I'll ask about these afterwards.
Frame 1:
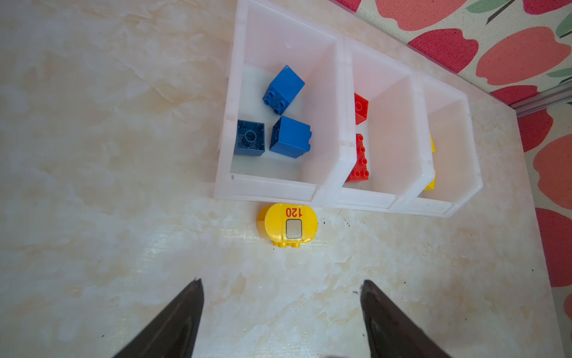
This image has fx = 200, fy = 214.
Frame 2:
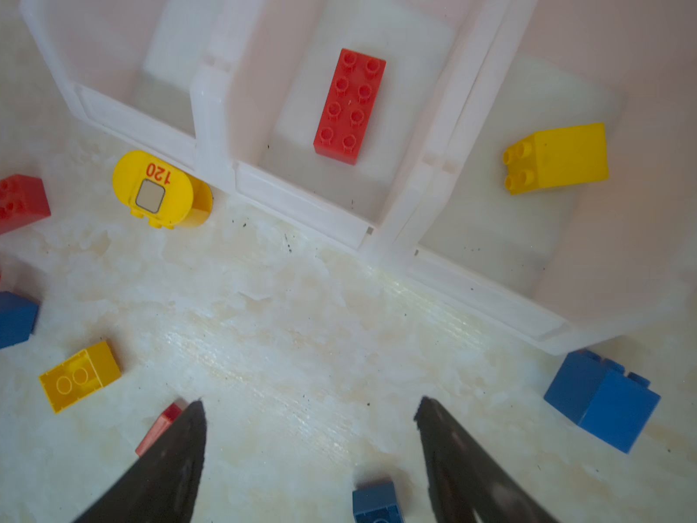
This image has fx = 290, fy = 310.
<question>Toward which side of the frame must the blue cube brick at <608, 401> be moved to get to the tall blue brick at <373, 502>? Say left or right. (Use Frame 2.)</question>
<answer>left</answer>
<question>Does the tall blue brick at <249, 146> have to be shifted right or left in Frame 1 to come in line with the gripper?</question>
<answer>right</answer>
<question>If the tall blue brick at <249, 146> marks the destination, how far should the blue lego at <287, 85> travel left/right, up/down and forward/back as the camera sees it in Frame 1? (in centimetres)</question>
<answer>left by 4.3, down by 7.1, back by 1.6</answer>
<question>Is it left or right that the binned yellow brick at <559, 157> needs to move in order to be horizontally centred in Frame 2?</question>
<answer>left</answer>
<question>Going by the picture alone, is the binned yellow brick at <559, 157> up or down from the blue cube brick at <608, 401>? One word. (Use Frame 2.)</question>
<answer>up</answer>
